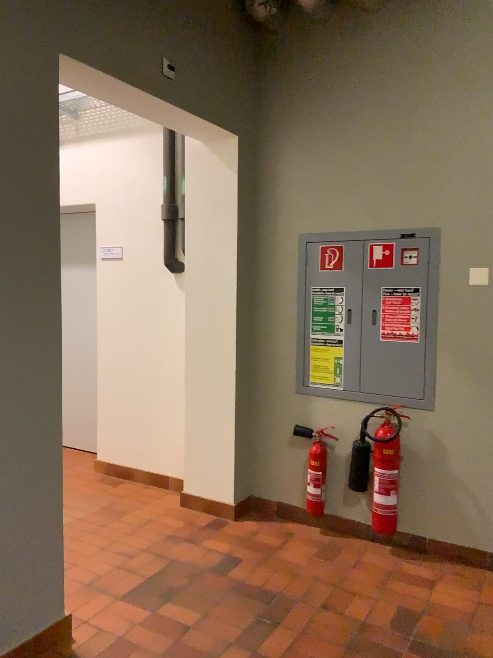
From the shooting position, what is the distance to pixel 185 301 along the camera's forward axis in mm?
3469

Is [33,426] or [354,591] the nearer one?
[33,426]

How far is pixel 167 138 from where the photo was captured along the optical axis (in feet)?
11.1

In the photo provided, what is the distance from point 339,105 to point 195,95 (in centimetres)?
83

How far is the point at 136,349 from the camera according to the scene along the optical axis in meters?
3.95

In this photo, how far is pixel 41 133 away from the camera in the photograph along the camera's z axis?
6.59 ft

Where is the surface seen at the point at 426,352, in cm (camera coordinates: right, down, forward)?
(96, 16, 289)

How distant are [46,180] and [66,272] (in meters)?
2.45

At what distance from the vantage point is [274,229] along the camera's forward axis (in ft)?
10.9

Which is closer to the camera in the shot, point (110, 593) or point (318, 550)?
point (110, 593)

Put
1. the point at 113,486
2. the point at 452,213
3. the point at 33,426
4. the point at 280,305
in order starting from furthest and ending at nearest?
the point at 113,486 > the point at 280,305 > the point at 452,213 > the point at 33,426

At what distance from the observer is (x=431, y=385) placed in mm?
2885

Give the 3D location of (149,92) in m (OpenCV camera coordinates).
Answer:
(-0.44, -1.05, 2.51)

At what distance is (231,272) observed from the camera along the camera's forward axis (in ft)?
10.7

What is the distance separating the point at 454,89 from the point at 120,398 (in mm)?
2948

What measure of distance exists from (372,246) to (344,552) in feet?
5.44

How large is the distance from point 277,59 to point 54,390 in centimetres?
237

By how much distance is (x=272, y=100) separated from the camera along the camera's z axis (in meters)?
3.30

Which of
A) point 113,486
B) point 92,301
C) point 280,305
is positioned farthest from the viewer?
point 92,301

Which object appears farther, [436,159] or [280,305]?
[280,305]

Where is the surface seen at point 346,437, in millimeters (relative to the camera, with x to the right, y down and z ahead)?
(584, 664, 3148)

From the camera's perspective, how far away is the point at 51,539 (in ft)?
6.98

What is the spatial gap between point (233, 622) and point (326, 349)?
1.51 meters
